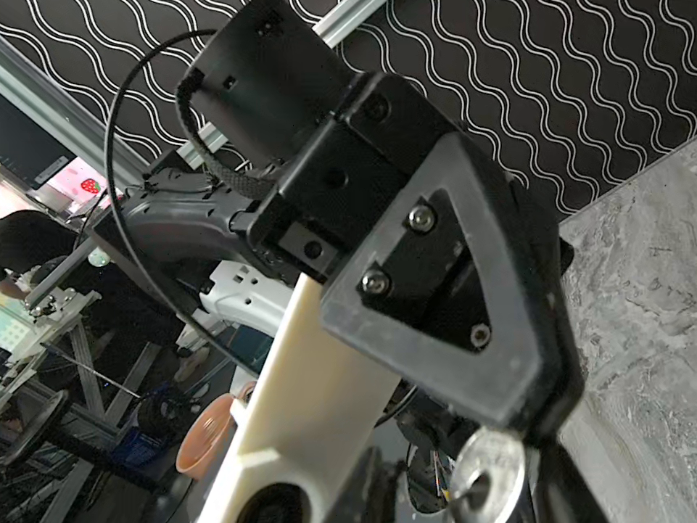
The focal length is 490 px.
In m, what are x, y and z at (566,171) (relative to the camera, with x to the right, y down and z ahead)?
(0.324, -0.124, 0.666)

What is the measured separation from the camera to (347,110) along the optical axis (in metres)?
0.149

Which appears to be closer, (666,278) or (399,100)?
(399,100)

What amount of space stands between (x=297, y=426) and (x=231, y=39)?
0.444 ft

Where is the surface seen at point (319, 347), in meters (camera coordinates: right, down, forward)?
(-0.007, 0.026, 0.174)

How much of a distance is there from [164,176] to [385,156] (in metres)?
0.343

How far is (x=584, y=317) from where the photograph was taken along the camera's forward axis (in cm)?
52.9

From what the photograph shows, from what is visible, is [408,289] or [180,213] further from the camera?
[180,213]

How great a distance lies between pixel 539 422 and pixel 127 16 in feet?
2.209

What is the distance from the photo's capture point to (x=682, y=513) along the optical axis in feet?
1.160

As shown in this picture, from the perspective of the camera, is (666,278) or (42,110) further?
(42,110)

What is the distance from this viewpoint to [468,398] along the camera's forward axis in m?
0.092

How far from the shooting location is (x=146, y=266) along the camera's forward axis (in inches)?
18.17

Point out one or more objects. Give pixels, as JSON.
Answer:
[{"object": "key", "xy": [487, 476]}]

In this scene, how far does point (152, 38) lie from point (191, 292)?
1.064ft

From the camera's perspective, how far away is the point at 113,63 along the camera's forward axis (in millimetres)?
652

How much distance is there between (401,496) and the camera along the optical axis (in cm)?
58.6

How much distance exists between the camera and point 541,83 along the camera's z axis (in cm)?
59.6
